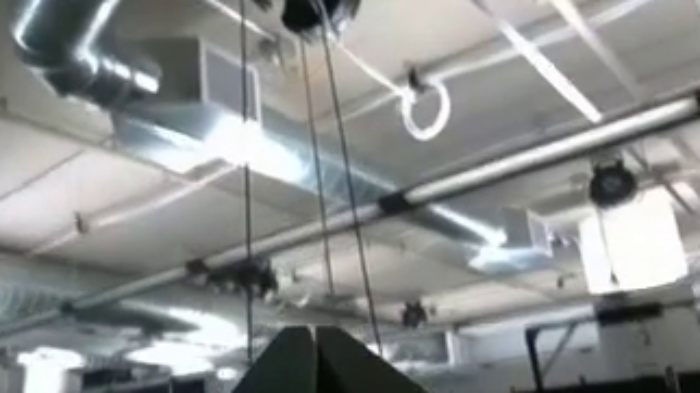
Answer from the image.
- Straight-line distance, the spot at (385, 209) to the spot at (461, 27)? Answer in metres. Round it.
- Just about 0.8 meters.
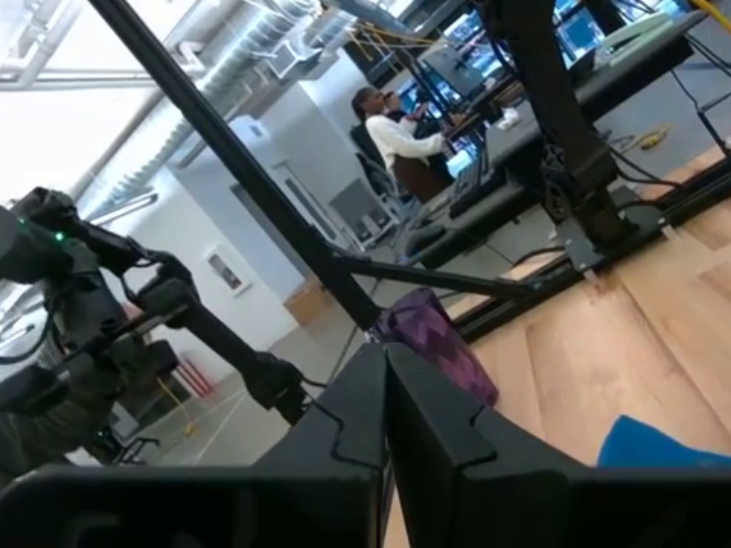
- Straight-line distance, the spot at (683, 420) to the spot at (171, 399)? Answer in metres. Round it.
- Just about 4.5 meters.
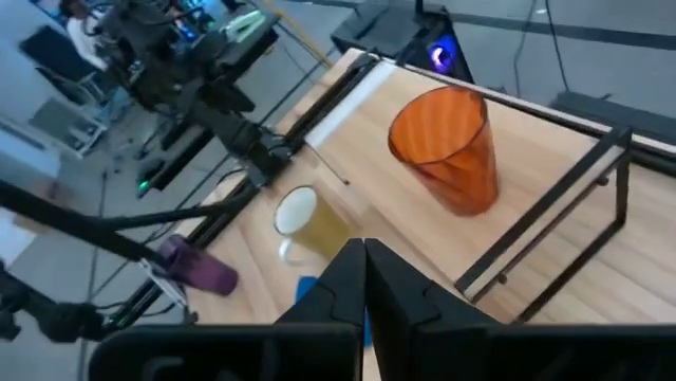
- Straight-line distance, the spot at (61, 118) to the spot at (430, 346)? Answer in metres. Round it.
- Just about 4.6 meters.
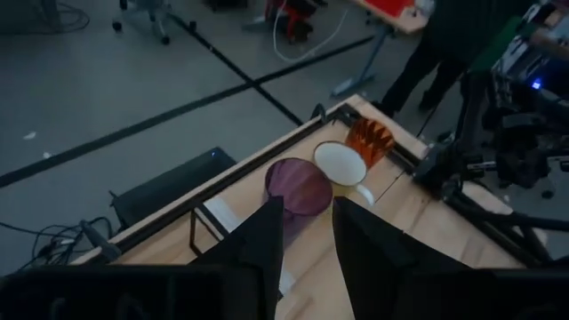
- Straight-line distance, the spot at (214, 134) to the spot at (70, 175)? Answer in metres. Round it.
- Just about 0.9 meters.
